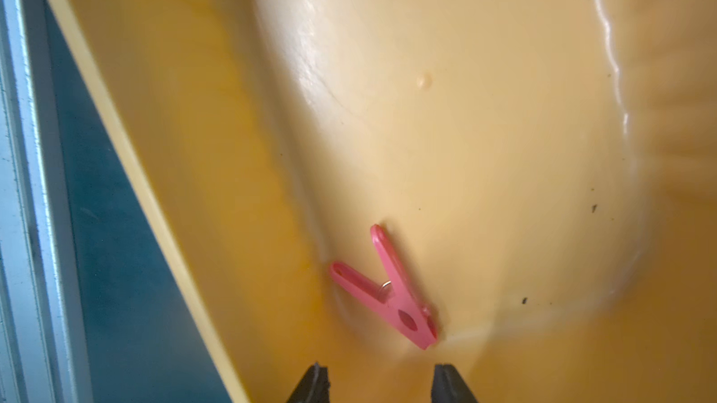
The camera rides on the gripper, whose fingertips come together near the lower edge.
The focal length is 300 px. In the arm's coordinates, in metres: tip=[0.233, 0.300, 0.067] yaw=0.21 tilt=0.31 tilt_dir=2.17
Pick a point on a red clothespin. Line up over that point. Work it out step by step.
Red clothespin: pixel (392, 298)
Going straight down, the gripper lands at: (391, 313)
Error right in the picture ≈ 0.000 m
Error up in the picture ≈ 0.006 m
Picture right, in the arm's axes = (cos(yaw), sin(yaw)) = (cos(0.21), sin(0.21)) = (0.978, 0.208)
Picture up, in the arm's axes = (-sin(yaw), cos(yaw)) = (-0.208, 0.978)
Move = error right × picture right + error up × picture up = 0.000 × (0.978, 0.208) + 0.006 × (-0.208, 0.978) = (-0.001, 0.006) m
New position = tip + move = (0.233, 0.300) + (-0.001, 0.006) = (0.232, 0.306) m
Length of the move = √((-0.001)² + 0.006²) = 0.006 m
Lined up to begin with (within 0.02 m)? 0.006 < 0.02, so yes
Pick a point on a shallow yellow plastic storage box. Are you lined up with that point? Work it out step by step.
Shallow yellow plastic storage box: pixel (545, 110)
Going straight down, the gripper lands at: (391, 313)
Error right in the picture ≈ 0.061 m
Error up in the picture ≈ 0.085 m
Picture right, in the arm's axes = (cos(yaw), sin(yaw)) = (cos(0.21), sin(0.21)) = (0.978, 0.208)
Picture up, in the arm's axes = (-sin(yaw), cos(yaw)) = (-0.208, 0.978)
Move = error right × picture right + error up × picture up = 0.061 × (0.978, 0.208) + 0.085 × (-0.208, 0.978) = (0.042, 0.096) m
New position = tip + move = (0.233, 0.300) + (0.042, 0.096) = (0.275, 0.396) m
Length of the move = √(0.042² + 0.096²) = 0.105 m
Lined up (within 0.02 m)? 0.105 ≥ 0.02, so no
